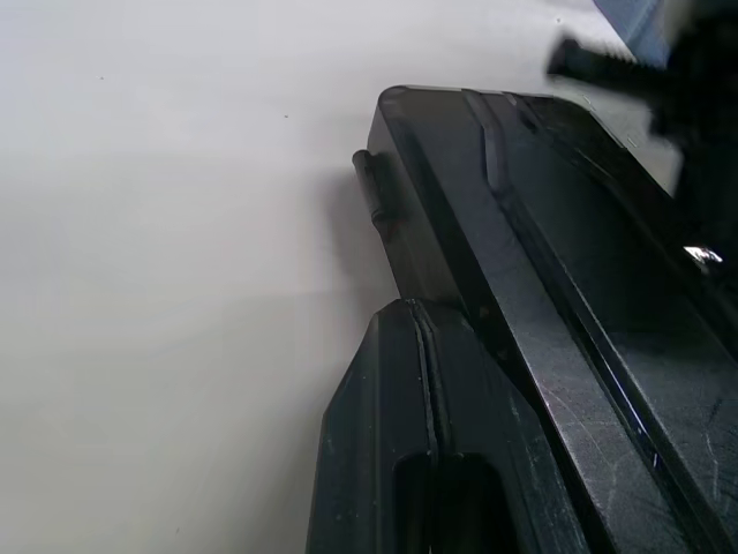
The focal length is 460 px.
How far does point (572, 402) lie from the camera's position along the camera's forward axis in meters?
0.073

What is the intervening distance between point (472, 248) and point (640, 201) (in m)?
0.055

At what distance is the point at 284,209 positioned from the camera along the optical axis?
128 millimetres

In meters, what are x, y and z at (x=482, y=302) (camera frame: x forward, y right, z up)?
(0.085, 0.021, -0.004)

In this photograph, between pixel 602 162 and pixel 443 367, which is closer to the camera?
pixel 443 367

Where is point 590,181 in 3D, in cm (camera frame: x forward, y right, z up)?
(11.8, 5.8, 2.6)

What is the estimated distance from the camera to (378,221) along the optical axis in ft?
0.391

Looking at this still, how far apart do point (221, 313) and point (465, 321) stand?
0.056 m

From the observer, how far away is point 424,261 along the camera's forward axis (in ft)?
0.332

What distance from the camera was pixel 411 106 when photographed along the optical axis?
0.421ft

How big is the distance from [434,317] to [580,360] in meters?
0.026

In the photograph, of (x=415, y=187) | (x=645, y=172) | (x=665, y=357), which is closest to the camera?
(x=665, y=357)

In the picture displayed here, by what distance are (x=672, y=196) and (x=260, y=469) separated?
0.438 feet

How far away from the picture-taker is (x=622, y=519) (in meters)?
0.062

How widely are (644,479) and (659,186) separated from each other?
88mm

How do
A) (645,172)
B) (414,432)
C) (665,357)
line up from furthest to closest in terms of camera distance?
(645,172), (665,357), (414,432)

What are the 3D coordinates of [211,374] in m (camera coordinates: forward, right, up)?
(0.095, -0.033, -0.020)

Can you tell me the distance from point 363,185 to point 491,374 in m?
0.073

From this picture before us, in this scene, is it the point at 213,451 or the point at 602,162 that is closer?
the point at 213,451

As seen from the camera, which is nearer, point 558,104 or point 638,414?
point 638,414

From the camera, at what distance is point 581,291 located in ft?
0.295

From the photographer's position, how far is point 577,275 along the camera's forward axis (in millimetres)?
93

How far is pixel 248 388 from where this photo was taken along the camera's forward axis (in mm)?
95
